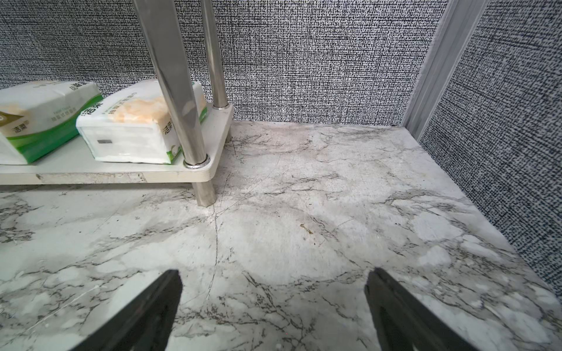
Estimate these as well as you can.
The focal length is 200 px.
The white packs at pixel (134,127) sideways from the fingers: how far?
left: 5.7 in
